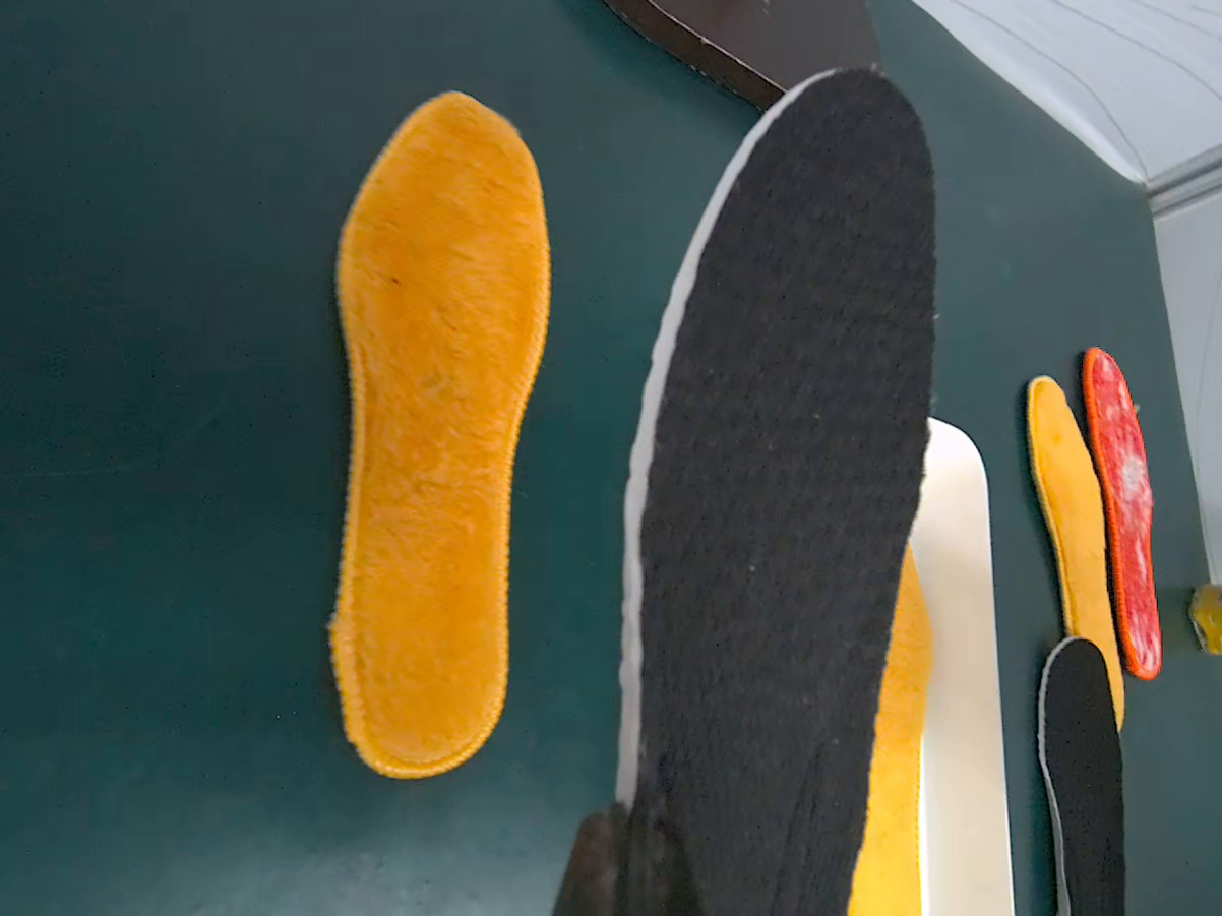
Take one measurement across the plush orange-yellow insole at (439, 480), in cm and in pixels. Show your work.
True size: about 23.6 cm
Edge pixels: (436, 772), (445, 94)
Size in pixels = sqrt((445 - 436)^2 + (772 - 94)^2) = 678 px
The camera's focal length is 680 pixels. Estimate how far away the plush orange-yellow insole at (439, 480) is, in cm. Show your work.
Depth = focal length * true size / size in pixels = 680 * 23.6 / 678 = 23.7 cm
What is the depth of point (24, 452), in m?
0.184
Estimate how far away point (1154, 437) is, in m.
0.593
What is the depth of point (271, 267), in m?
0.227
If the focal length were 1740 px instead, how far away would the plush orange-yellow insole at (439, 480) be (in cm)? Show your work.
Depth = focal length * true size / size in pixels = 1740 * 23.6 / 678 = 60.6 cm
